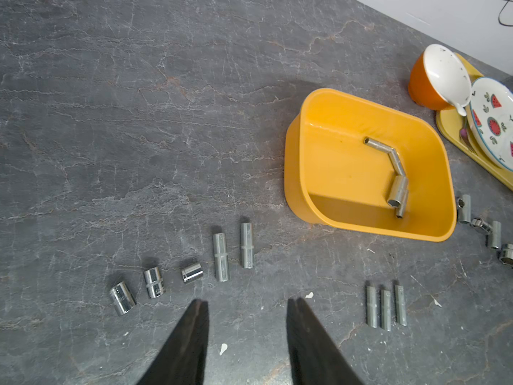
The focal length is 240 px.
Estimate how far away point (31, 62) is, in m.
0.263
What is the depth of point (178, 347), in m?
0.067
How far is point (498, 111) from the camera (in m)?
0.539
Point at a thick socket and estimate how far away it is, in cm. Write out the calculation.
Pixel: (152, 274)
Edge pixels: (150, 269), (157, 296)
Apparent size = √((157 - 150)² + (296 - 269)²) = 28 px
Real size ≈ 2.6 cm
Depth = focal length · real size / apparent size = 240 · 2.6 / 28 = 22.3 cm
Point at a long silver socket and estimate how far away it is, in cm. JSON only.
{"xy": [218, 237], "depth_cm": 27.1}
